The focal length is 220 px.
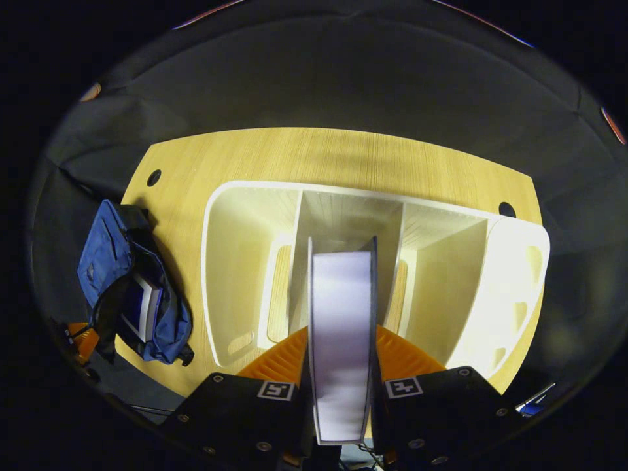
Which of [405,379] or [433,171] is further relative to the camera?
[433,171]

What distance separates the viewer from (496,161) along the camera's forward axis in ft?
1.065

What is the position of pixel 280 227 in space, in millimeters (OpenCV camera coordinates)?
(-48, -13, 301)

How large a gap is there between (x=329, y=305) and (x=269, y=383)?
0.210 ft

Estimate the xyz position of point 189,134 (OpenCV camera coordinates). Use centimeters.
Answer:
(-35.4, -31.6, 44.0)

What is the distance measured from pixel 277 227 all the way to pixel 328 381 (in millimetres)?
243

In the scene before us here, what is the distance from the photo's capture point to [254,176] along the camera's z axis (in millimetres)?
392

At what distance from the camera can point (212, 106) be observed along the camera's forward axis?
12.23 inches

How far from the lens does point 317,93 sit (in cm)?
26.9

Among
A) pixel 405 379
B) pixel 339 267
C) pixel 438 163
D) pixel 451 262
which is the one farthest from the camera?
pixel 438 163

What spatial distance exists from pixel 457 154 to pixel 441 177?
0.097 m

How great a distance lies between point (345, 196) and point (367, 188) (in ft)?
0.707

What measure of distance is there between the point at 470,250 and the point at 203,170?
51.9cm

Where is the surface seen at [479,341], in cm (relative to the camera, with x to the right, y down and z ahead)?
(15.8, 11.8, 13.0)

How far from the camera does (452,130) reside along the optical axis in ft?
0.934

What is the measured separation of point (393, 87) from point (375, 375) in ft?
1.202

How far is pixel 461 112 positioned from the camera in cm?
22.0

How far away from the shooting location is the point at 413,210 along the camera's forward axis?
16.2 cm

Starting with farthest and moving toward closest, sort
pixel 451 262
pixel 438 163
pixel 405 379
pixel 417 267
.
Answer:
pixel 438 163 > pixel 417 267 > pixel 451 262 > pixel 405 379

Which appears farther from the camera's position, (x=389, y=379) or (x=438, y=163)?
(x=438, y=163)

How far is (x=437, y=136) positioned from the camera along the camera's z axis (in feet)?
1.064

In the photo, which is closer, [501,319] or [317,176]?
[501,319]

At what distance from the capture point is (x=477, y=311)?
13.5 centimetres
